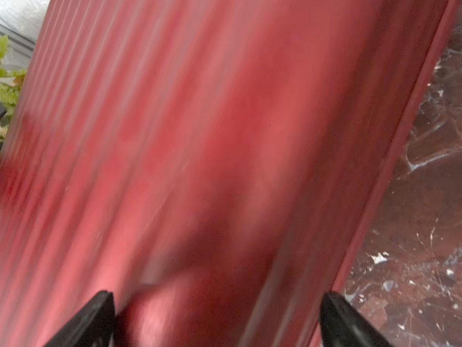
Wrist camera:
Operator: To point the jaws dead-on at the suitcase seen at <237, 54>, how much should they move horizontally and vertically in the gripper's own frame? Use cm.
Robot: Move 0.7 centimetres to the right and 7.7 centimetres up to align with the suitcase seen at <237, 54>.
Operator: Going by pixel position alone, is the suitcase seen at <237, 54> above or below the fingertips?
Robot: In the photo, the suitcase seen at <237, 54> is above the fingertips.
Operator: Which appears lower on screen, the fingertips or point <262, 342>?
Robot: Point <262, 342> is lower in the photo.
